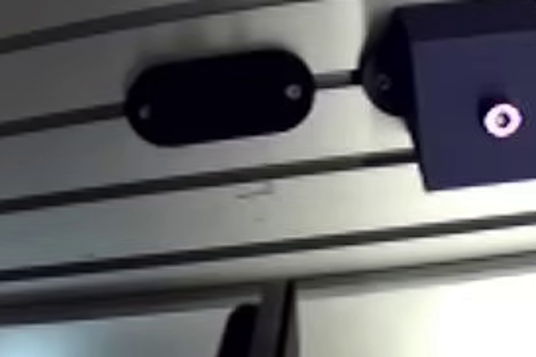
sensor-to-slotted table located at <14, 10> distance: 37.9 cm
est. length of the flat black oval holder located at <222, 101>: 10.7 cm
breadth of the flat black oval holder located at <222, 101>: 4.7 cm
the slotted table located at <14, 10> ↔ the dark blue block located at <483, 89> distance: 25.6 cm
